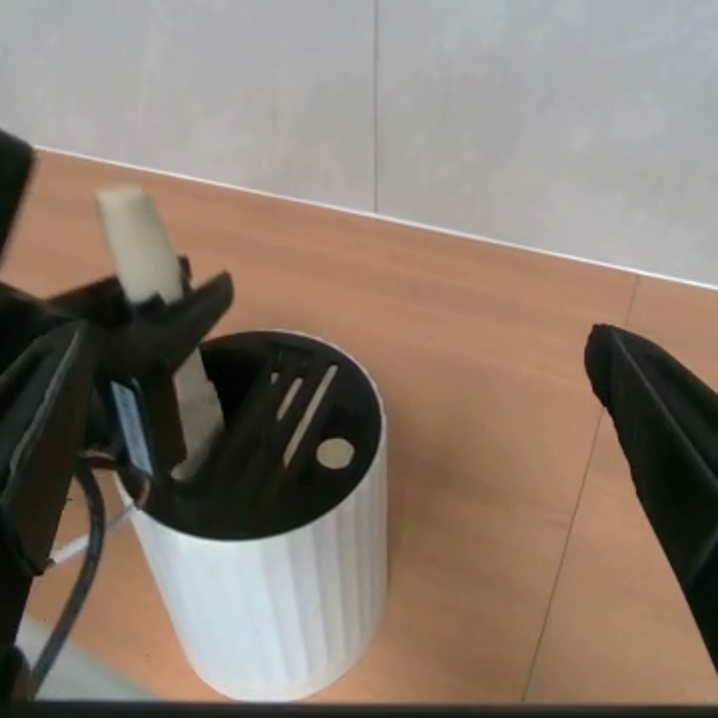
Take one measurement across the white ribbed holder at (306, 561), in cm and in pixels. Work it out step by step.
Physical span ≈ 13.6 cm
Opposite edges: (176, 625), (386, 523)
Span in the image = √((386 − 176)² + (625 − 523)²) = 233 px
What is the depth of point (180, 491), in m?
0.330
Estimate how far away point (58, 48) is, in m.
0.856
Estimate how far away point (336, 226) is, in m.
0.811
